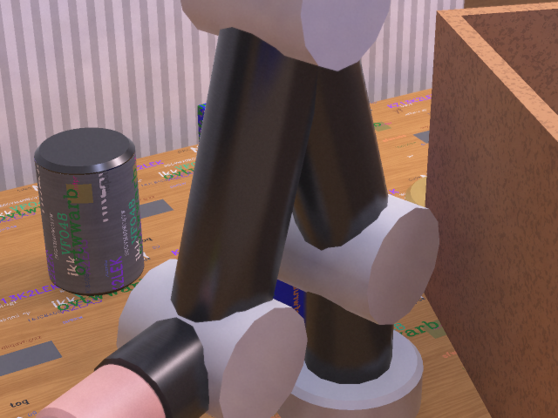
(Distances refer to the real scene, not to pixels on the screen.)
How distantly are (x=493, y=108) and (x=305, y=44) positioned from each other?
0.187 metres

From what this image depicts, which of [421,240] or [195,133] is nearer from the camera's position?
[421,240]

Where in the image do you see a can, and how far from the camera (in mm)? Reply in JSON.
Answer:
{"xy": [90, 210], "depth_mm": 837}

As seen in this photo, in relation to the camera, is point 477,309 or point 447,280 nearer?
point 477,309

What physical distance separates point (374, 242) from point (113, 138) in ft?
0.926

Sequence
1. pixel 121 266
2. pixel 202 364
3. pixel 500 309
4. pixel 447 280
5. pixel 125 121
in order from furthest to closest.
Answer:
1. pixel 125 121
2. pixel 121 266
3. pixel 447 280
4. pixel 500 309
5. pixel 202 364

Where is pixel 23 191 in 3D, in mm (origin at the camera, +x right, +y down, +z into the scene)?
(-227, -16, 1027)

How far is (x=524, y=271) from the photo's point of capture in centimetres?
66.3

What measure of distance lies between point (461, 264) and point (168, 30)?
0.430m

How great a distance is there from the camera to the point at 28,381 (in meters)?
0.784

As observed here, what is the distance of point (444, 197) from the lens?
802mm

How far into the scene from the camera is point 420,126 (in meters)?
1.139

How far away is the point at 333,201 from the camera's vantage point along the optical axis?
64.3 cm

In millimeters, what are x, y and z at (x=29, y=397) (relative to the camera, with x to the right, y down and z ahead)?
(-166, 125, 769)

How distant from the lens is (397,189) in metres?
1.024

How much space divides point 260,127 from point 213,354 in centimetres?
12.7

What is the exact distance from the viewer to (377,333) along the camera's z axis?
2.326ft

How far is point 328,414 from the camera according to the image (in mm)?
710
